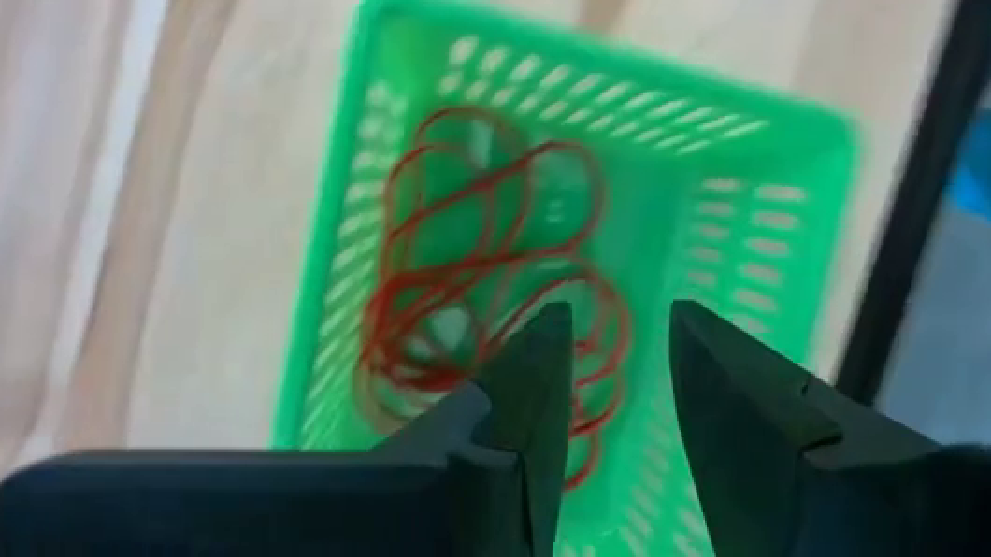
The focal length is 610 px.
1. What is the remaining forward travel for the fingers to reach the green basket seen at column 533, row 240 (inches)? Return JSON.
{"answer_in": 2.8}
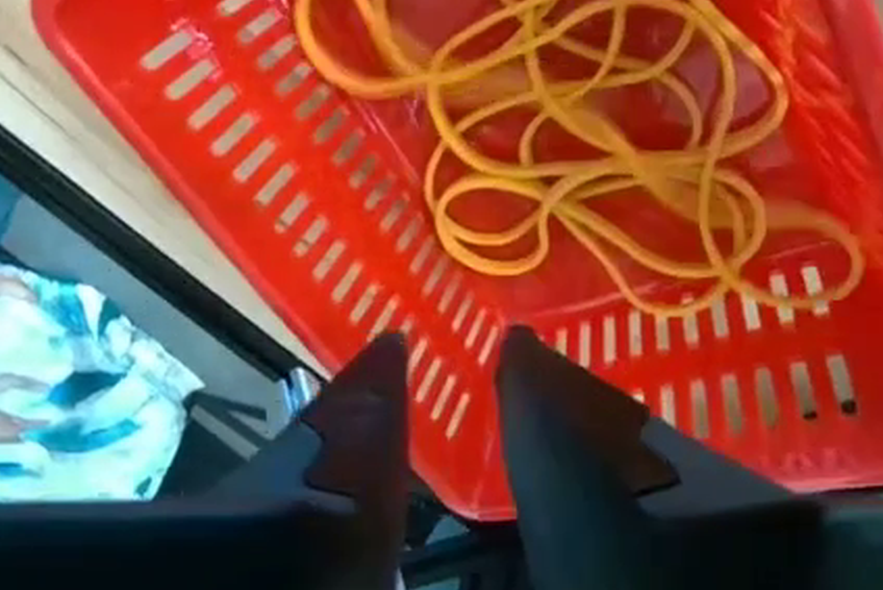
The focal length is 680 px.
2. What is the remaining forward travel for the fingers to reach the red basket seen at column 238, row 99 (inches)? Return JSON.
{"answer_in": 2.0}
